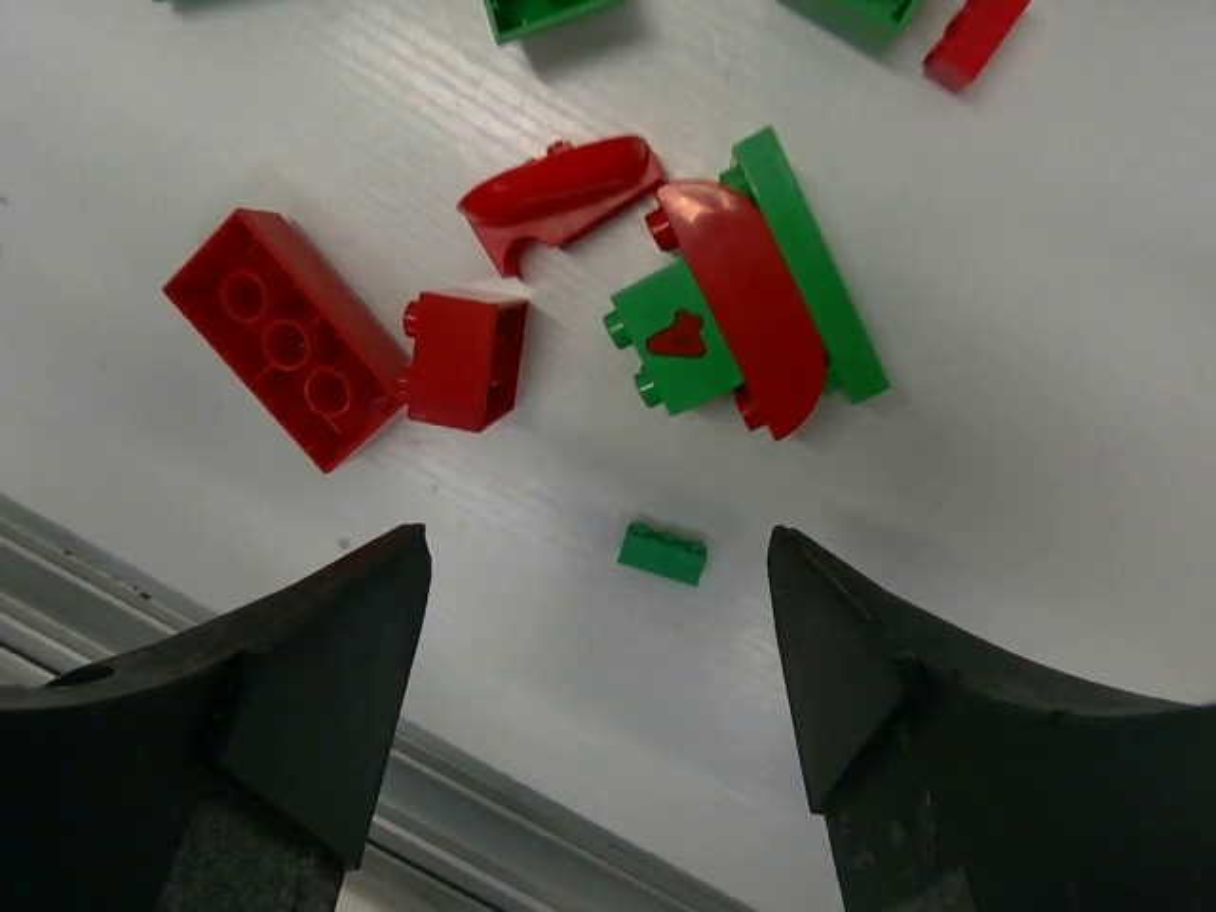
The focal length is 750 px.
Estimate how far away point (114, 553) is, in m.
0.238
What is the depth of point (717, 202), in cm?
16.2
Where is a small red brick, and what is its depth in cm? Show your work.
Pixel: (466, 360)
Edges: (466, 291), (466, 430)
Apparent size = 430 - 291 = 139 px
True size ≈ 3.3 cm
Depth = focal length * true size / apparent size = 750 * 3.3 / 139 = 17.8 cm
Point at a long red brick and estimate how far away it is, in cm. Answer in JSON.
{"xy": [285, 339], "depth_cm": 19.3}
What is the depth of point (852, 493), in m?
0.205
